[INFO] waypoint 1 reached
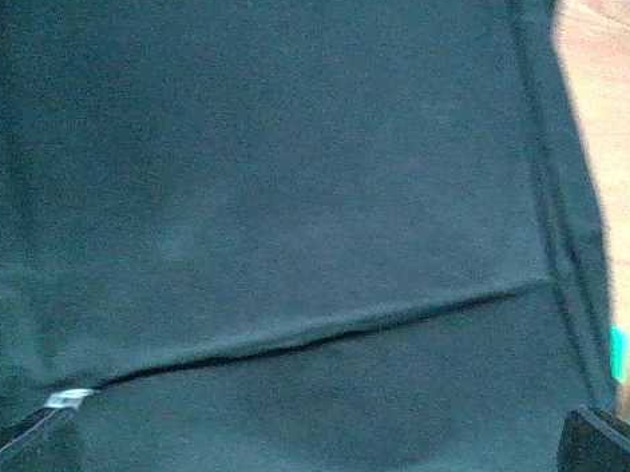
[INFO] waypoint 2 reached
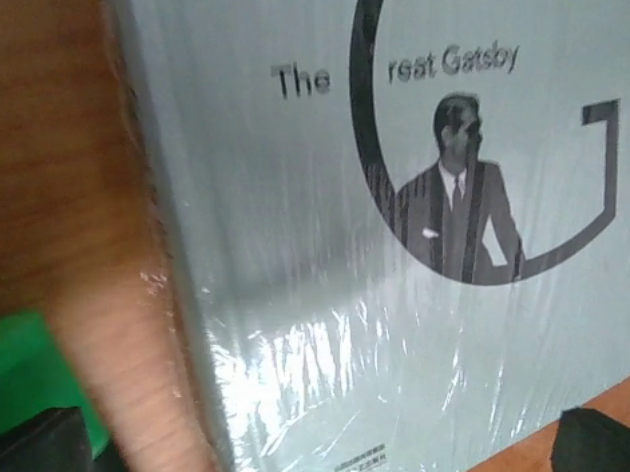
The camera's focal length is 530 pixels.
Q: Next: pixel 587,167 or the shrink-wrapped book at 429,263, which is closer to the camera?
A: The shrink-wrapped book at 429,263.
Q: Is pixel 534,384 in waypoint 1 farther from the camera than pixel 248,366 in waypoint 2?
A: Yes.
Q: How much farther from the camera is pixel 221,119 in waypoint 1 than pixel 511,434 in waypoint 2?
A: 5.4 cm.
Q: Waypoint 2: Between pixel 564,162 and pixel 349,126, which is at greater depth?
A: Pixel 564,162.
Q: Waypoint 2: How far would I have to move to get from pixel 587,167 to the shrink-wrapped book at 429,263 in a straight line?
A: 6.1 cm.
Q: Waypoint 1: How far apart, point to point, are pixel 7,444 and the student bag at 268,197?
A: 15.0 cm.
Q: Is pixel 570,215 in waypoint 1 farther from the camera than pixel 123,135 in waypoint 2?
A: Yes.
